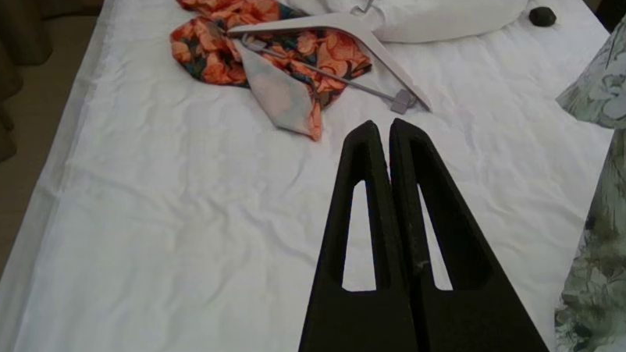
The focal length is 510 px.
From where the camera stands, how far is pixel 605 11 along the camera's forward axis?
1.816 m

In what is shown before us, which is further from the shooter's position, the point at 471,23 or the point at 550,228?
the point at 471,23

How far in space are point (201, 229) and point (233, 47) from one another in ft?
1.329

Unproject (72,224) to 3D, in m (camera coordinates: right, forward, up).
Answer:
(-0.351, 0.753, -0.070)

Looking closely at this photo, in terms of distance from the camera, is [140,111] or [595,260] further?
[140,111]

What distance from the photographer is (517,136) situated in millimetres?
903

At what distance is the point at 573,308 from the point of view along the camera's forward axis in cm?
59.1

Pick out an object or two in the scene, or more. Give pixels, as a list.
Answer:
- thick white hanger (340, 26)

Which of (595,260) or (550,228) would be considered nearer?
(595,260)

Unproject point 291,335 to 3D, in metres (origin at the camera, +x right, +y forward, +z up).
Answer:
(-0.028, 0.657, -0.205)

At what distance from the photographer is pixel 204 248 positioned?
73.8 centimetres

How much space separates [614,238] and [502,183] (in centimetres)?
35.0

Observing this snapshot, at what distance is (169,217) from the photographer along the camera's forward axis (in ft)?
2.526

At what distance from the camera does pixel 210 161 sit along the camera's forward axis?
846 millimetres

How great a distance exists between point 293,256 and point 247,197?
12.9 cm

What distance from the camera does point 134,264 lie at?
28.18 inches

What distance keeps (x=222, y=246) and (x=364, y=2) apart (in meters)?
0.581

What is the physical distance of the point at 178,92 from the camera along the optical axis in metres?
0.952
